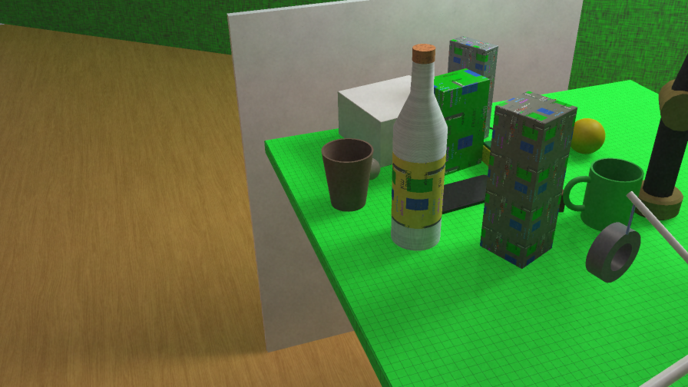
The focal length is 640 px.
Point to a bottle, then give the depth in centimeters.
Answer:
(418, 160), 87.9 centimeters

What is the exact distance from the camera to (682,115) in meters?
0.924

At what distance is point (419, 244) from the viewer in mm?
954

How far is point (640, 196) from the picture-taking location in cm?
101.4

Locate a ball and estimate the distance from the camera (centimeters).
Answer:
(587,136), 116.4 centimeters

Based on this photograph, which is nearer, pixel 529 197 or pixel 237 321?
pixel 529 197

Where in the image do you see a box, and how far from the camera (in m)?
[526, 176], 0.849 m

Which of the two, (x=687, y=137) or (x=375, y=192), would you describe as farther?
(x=375, y=192)

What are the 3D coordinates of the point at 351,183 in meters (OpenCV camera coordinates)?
(0.012, -0.015, 1.019)

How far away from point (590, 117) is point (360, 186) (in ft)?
1.978

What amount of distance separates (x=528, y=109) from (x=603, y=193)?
226 mm

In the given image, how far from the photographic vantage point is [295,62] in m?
1.471

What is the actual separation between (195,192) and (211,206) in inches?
5.74

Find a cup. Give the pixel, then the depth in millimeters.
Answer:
(348, 174), 1007 millimeters

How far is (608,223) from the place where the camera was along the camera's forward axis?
0.981m

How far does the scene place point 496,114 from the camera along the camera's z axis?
0.850 metres

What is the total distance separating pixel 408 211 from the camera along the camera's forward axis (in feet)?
3.040

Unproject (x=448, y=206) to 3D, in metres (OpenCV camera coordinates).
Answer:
(0.171, 0.022, 1.046)

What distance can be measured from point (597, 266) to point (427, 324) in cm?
25.9

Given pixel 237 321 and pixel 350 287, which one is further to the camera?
pixel 237 321

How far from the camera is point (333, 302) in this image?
6.165 feet
